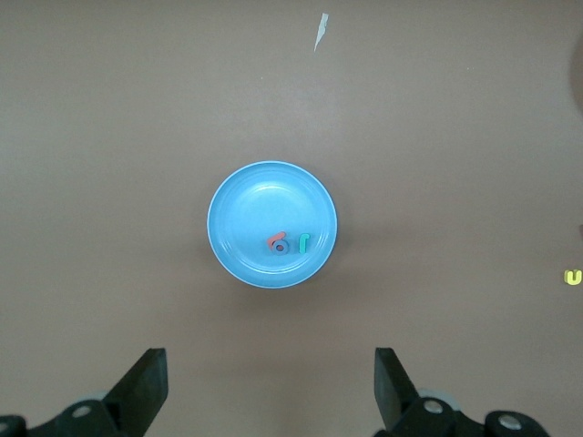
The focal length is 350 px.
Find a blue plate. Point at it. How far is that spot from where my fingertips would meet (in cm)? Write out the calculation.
Where the fingertips would meet: pixel (272, 355), depth: about 16.4 cm
Blue plate: pixel (271, 225), depth: about 55.3 cm
Forward = object depth - fingertip depth = 55.3 - 16.4 = 38.9 cm
Right of the fingertips: about -2.5 cm
Down from the fingertips: about -5.8 cm
Distance = sqrt(forward^2 + right^2 + down^2) = sqrt(38.9^2 + (-2.5)^2 + (-5.8)^2) = 39.4 cm
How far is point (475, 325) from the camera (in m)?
0.588
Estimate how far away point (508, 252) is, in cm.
57.0
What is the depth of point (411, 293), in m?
0.579
